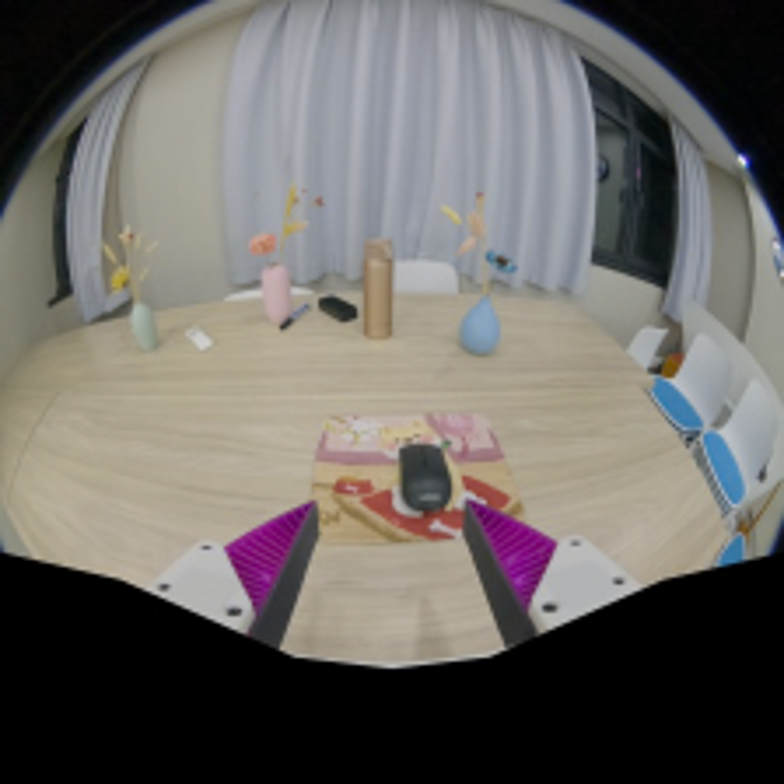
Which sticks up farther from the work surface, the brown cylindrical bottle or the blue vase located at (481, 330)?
brown cylindrical bottle

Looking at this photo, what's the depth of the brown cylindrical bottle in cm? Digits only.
55.9

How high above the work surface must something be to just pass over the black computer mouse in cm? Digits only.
4.1

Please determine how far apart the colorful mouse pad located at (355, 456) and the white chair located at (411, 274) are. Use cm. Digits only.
103.1

